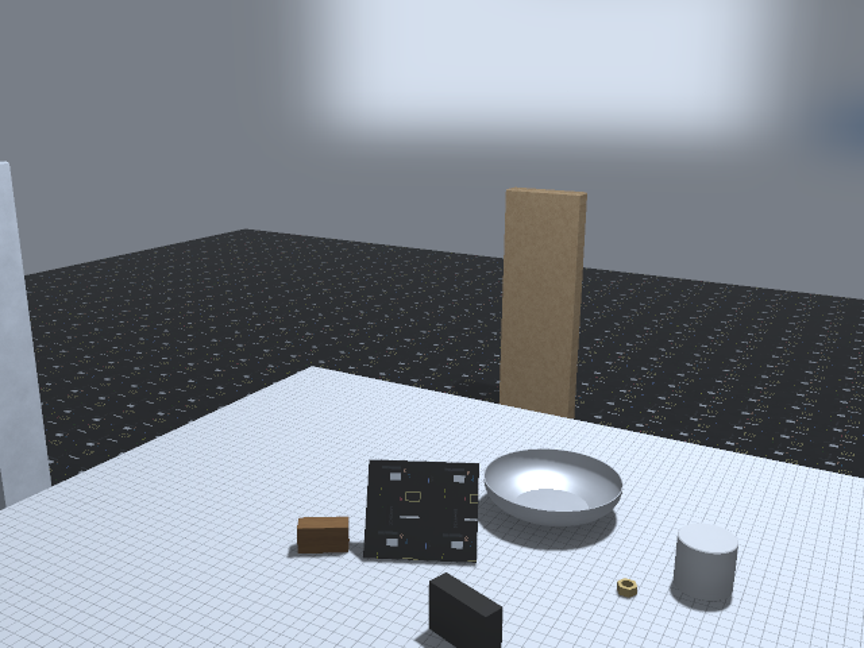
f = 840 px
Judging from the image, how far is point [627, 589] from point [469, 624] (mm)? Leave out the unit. 200
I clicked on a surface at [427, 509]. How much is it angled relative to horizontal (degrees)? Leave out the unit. 57
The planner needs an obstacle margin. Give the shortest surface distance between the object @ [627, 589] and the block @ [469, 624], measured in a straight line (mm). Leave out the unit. 168
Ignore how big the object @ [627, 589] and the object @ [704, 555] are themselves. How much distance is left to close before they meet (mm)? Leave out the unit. 46
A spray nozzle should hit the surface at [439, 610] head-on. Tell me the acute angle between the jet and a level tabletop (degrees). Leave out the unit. 0
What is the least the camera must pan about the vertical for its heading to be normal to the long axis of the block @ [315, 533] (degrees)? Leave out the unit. 3
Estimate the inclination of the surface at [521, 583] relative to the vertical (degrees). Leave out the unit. 90
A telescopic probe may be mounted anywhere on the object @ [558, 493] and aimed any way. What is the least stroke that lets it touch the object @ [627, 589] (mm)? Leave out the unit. 96
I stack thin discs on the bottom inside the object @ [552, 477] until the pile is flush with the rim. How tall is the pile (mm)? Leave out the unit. 40
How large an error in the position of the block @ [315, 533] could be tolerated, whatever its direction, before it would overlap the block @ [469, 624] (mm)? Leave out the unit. 166
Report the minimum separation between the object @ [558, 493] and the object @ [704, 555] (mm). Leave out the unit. 101
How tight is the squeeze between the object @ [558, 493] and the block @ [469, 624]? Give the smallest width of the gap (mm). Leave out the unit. 181
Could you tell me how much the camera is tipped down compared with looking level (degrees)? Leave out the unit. 16
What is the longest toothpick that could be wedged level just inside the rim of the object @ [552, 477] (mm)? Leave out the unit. 173
